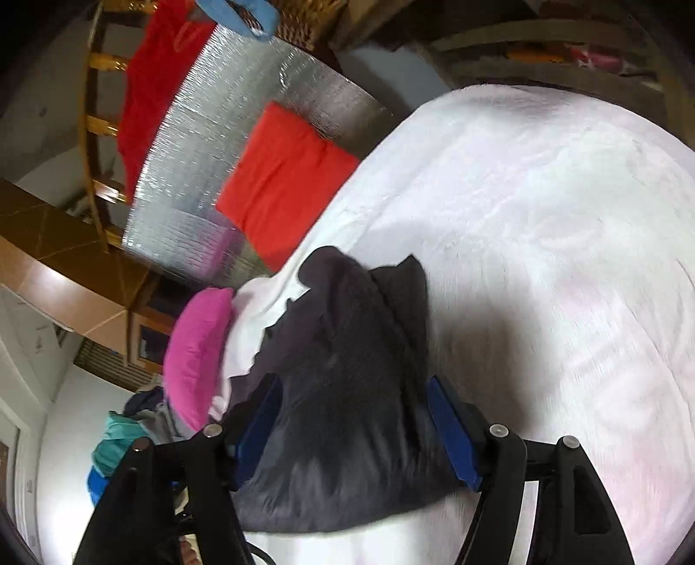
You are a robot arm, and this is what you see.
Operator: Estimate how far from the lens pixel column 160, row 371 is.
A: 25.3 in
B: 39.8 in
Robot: B
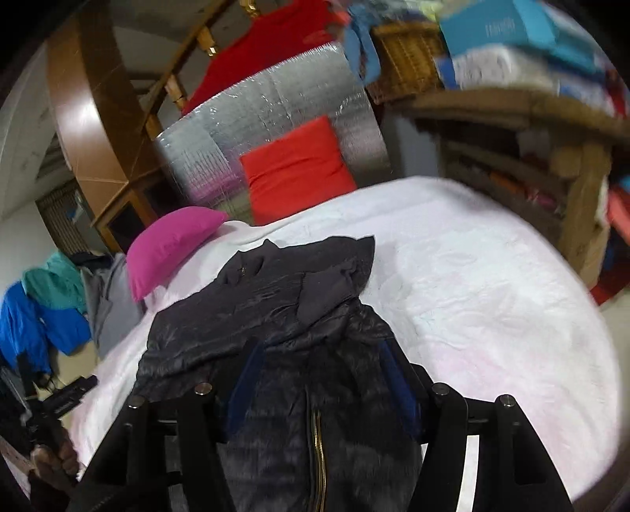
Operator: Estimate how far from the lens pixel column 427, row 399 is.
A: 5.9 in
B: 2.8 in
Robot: B
